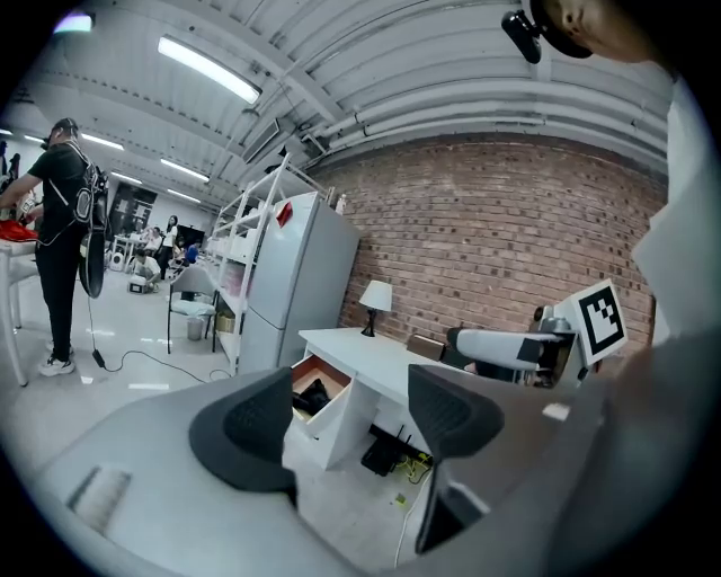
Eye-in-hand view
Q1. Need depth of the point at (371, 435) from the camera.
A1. From where the picture was taken, the point at (371, 435) is about 39.9 inches away.

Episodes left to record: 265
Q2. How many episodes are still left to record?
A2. There are 265 episodes left to record.

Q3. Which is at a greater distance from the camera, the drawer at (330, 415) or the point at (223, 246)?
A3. Between the drawer at (330, 415) and the point at (223, 246), the more distant from the lens is the point at (223, 246).

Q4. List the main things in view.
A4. Gripper jaws, white desk, open drawer, table lamp, fridge, shelving, chair, people, brick wall, black-and-white marker

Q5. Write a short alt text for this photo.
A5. A fisheye view past a gripper's dark jaws shows a white desk by a brick wall in a busy workspace.

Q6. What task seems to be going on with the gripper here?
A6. Opening or closing a desk drawer

